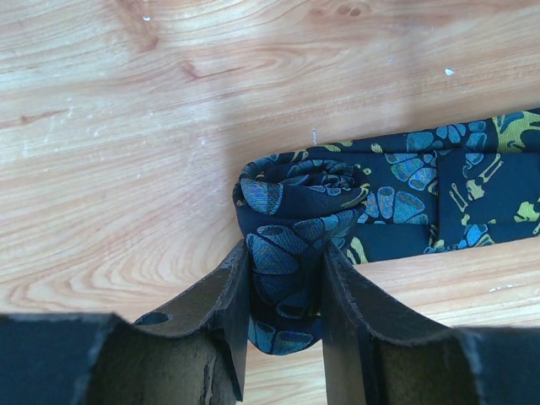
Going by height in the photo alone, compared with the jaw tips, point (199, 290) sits lower.
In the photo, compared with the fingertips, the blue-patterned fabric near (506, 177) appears higher.
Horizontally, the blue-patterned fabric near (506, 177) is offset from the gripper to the right.
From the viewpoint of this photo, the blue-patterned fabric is 171 mm away.
